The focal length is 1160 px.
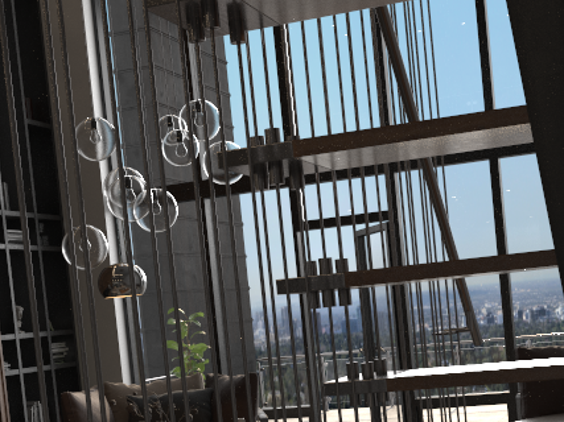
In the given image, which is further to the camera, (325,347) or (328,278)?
(325,347)

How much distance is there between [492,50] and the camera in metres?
9.61

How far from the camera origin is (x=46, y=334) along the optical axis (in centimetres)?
996

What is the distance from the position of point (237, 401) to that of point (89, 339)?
268 centimetres

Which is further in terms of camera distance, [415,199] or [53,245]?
[53,245]

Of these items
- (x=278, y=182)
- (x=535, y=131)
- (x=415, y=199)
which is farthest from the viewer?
(x=415, y=199)

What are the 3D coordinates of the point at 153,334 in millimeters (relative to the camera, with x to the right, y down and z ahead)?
(-1165, 1121, 10462)

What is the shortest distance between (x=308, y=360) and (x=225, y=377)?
153cm

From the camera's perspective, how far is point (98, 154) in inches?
251

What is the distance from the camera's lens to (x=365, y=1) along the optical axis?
1911 millimetres

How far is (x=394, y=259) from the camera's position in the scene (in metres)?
3.01

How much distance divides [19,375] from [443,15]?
456 cm

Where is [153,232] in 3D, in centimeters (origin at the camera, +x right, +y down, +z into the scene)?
(-18, 3, 166)

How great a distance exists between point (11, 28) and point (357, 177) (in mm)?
3222

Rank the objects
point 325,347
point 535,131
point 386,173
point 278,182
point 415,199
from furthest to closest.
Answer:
point 325,347, point 415,199, point 386,173, point 278,182, point 535,131

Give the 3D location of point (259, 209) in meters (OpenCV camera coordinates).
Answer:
(-0.20, -0.01, 10.19)

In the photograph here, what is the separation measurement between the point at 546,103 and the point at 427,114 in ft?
26.8

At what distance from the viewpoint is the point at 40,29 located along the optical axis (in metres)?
10.6

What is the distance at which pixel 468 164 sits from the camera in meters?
9.61

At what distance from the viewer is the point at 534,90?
1631 millimetres

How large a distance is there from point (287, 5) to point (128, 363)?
879 centimetres

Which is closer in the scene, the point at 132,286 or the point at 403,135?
the point at 132,286

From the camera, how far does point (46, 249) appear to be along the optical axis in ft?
33.3
